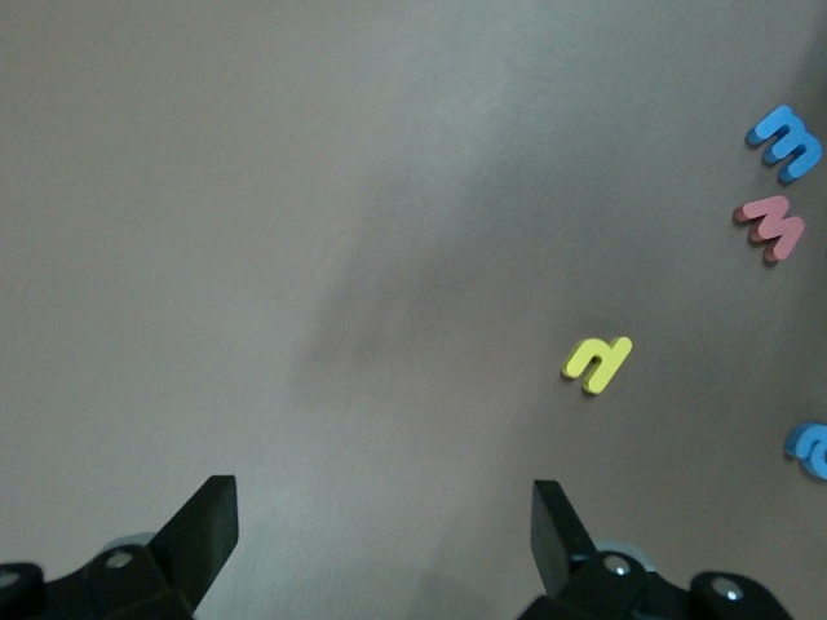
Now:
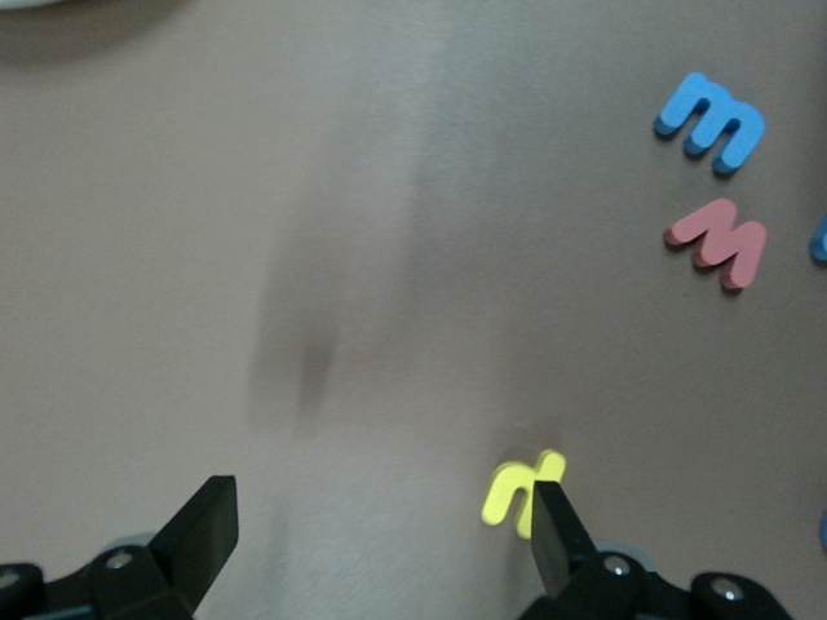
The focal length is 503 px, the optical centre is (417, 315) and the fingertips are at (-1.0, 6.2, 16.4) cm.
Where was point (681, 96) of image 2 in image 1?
[772, 119]
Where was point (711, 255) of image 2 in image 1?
[764, 232]
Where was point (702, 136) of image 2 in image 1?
[778, 150]
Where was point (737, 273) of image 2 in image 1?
[778, 249]
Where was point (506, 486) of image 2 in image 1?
[586, 352]
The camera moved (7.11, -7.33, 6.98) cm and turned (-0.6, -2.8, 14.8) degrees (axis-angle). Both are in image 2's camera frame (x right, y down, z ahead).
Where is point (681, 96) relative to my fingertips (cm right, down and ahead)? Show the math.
Match in image 1: (772, 119)
Lens distortion: small
With the camera's turn undone = (772, 119) rotated by (0.6, 2.8, -14.8) degrees = (746, 15)
Parallax in y = 15 − 96 = -81 px
Pixels from centre = 15 − 315 = -300 px
Depth = (focal length × move down − pixels from centre × move ahead) / parallax = (503 × (-7.33) − (-300) × 6.98) / (-81) = (-3686.99 − (-2094)) / (-81) = -1592.99 / (-81) = 19.7 cm
Right of the camera ≈ 10.4 cm
Down from the camera ≈ -8.8 cm
Offset = (right, down, depth) − fingertips = (10.4, -8.8, 19.7) − (-1.0, 6.2, 16.4) = (11.4, -15.0, 3.3) cm
If I closed now, would that point be between the fingertips? no
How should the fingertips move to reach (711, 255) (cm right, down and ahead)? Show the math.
Match in image 1: (764, 232)
Lens distortion: small
With the camera's turn undone = (764, 232) rotated by (0.6, 2.8, -14.8) degrees = (767, 131)
Parallax in y = 131 − 255 = -124 px
Pixels from centre = 131 − 315 = -184 px
Depth = (focal length × move down − pixels from centre × move ahead) / parallax = (503 × (-7.33) − (-184) × 6.98) / (-124) = (-3686.99 − (-1284.32)) / (-124) = -2402.67 / (-124) = 19.4 cm
Right of the camera ≈ 11.5 cm
Down from the camera ≈ -2.4 cm
Offset = (right, down, depth) − fingertips = (11.5, -2.4, 19.4) − (-1.0, 6.2, 16.4) = (12.5, -8.6, 3.0) cm
If I closed now, would that point be between the fingertips? no
